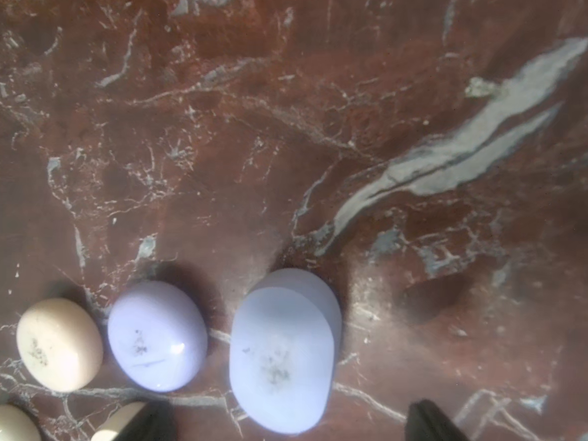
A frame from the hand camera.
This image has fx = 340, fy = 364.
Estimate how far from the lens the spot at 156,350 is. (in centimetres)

14.8 cm.

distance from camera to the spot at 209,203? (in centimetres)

14.8 cm.

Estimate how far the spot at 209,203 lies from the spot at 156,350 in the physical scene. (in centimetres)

6.5 cm.

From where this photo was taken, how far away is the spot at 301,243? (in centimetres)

13.9 cm.

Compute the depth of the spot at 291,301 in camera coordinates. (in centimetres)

11.8 cm.

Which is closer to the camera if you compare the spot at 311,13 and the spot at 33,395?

The spot at 311,13.

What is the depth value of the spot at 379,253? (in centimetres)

13.1 cm.

